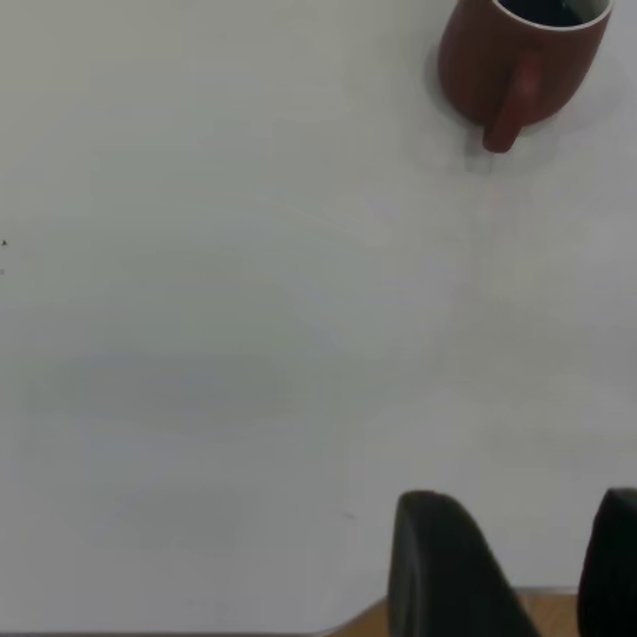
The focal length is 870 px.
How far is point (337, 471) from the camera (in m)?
0.475
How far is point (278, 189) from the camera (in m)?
0.554
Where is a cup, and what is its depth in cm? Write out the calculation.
Location: (527, 57)
Opposite edges: (438, 76), (584, 76)
Span in the image = 584 - 438 = 146 px
Real span ≈ 9.0 cm
Distance from the camera = focal length · real span / span in the image = 870 · 9.0 / 146 = 53.6 cm
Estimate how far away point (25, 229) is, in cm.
53.7
